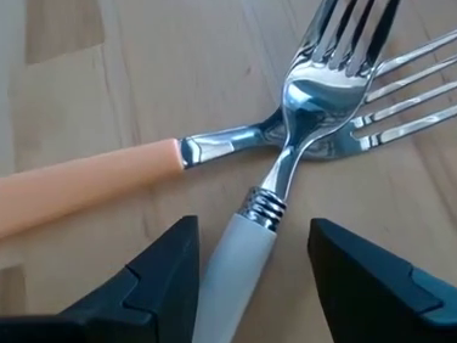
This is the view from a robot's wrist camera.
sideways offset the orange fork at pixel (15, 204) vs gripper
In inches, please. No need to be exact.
3 in left

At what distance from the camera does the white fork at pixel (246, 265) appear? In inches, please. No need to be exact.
4 in

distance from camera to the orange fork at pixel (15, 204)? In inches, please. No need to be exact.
4 in

